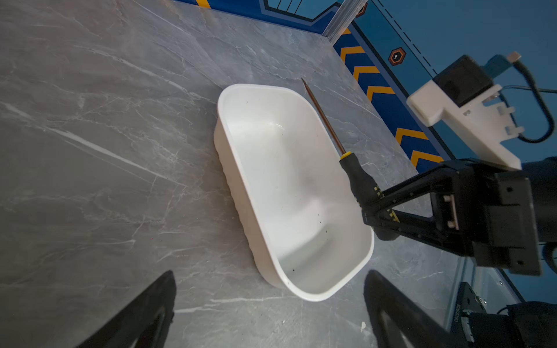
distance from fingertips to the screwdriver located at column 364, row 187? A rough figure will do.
Approx. 0.16 m
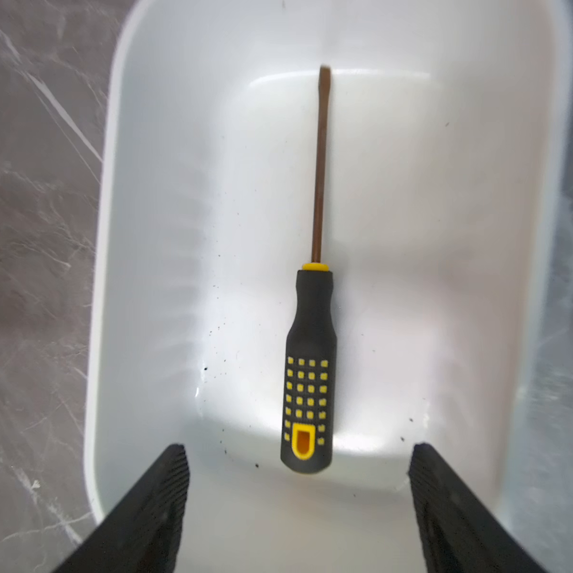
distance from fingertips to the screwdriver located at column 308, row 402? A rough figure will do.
Approx. 0.05 m
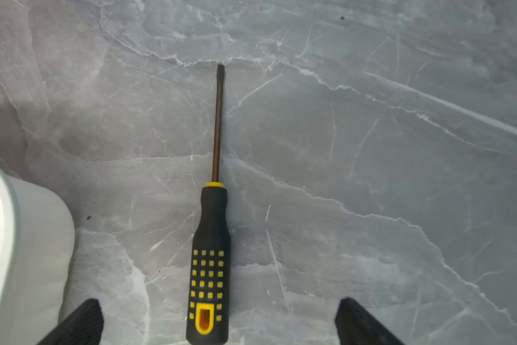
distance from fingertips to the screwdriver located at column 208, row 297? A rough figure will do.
Approx. 0.05 m
